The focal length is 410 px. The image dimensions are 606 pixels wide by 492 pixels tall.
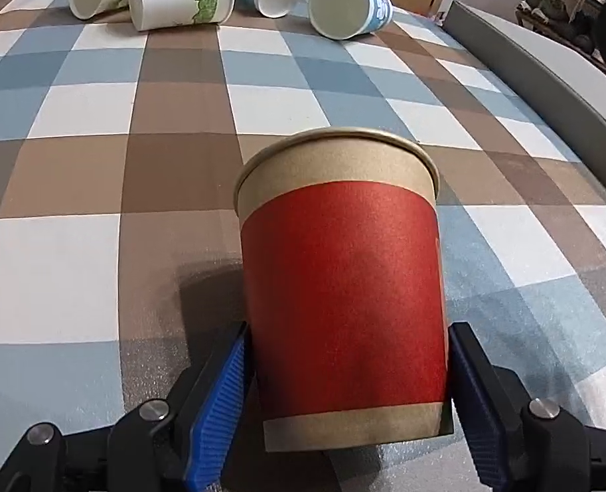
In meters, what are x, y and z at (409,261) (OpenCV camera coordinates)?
(0.027, 0.004, 0.103)

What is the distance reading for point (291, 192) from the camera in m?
0.11

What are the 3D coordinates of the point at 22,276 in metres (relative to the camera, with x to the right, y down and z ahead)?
(-0.114, 0.013, 0.137)

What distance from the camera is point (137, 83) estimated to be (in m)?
0.24

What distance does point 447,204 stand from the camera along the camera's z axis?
23.3 cm

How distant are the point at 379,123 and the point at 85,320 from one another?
0.745 ft

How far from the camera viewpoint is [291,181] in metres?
0.11

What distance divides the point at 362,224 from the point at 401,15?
1.893ft

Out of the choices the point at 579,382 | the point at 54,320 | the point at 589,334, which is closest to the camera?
the point at 54,320

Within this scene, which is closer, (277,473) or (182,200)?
(277,473)

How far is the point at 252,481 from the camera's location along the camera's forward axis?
11.3cm

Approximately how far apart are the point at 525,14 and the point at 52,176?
5.733 feet

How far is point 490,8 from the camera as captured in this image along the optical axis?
70.46 inches

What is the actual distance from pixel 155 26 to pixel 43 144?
17.4cm

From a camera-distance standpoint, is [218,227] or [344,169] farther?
[218,227]

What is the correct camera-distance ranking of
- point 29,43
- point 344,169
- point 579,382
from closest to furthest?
point 344,169 → point 579,382 → point 29,43

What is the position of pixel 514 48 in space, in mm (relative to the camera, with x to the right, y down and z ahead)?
(263, -252, 426)

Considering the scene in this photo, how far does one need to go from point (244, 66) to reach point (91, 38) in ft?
0.46

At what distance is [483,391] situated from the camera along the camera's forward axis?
8.1 centimetres

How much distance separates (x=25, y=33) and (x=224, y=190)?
11.02 inches

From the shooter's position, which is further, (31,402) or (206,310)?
(206,310)

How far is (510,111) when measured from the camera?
1.231 ft

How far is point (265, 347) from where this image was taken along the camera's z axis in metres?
0.10
